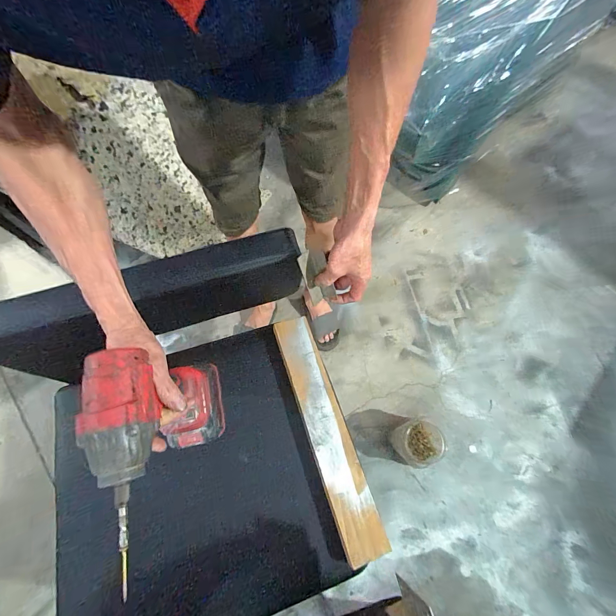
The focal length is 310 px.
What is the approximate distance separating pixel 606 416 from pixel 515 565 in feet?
1.84

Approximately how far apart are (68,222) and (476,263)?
139.0 centimetres

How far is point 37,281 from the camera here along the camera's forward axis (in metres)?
1.06

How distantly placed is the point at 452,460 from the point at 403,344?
40.1 centimetres

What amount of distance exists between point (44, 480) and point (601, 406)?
1.88 metres

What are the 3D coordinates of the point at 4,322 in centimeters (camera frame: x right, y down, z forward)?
(-50.9, 2.5, 51.6)

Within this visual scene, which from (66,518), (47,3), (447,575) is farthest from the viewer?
(447,575)

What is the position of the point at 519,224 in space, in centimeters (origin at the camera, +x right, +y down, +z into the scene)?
(93.3, -36.8, 135.4)

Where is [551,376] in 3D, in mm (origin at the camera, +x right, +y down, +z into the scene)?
(863, 244, 1089)

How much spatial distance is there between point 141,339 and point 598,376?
4.613 ft

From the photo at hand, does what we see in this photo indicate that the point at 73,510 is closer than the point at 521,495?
Yes

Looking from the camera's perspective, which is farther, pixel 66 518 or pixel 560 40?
pixel 560 40

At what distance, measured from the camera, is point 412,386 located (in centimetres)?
110.1

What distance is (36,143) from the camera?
1.074 feet

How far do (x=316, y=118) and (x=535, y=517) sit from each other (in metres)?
1.23

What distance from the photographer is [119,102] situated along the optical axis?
3.553 feet

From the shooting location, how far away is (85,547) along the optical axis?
54.8cm

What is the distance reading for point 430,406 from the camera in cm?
106.6

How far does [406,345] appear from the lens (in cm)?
114.5

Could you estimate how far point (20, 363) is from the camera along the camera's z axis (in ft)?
1.73

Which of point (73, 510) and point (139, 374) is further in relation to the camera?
point (73, 510)

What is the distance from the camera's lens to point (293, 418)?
2.108 ft

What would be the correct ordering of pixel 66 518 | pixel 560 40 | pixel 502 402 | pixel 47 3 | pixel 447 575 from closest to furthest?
1. pixel 47 3
2. pixel 66 518
3. pixel 447 575
4. pixel 502 402
5. pixel 560 40
